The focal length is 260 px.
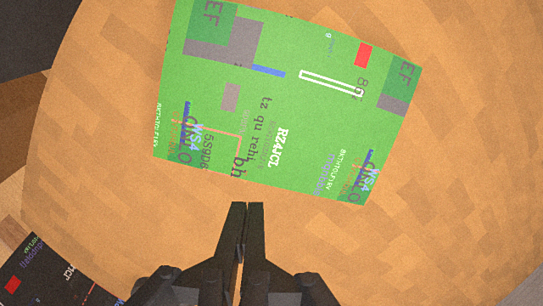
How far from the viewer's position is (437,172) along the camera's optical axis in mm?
215

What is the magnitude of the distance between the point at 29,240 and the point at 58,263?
0.08 metres

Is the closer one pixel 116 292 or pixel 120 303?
pixel 116 292

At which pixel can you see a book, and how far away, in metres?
[278, 100], 0.175 metres

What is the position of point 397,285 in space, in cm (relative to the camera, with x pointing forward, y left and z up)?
(28.8, -17.1, -17.9)

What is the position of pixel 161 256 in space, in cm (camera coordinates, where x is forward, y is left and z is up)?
(26.0, 12.6, -11.8)

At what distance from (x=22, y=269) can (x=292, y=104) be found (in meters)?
0.54

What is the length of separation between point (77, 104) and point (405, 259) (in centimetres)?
39.1

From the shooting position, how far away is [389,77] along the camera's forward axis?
167 millimetres

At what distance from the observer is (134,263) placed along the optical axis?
269 mm

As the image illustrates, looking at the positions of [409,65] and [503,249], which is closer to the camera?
[409,65]

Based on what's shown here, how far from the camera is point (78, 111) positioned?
0.19 meters

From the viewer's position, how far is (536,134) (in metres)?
0.20

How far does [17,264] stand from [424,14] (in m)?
0.68

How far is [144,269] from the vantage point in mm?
272

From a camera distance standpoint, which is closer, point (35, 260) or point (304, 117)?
point (304, 117)

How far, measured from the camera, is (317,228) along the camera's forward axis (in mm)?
239

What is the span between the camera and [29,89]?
2.833ft
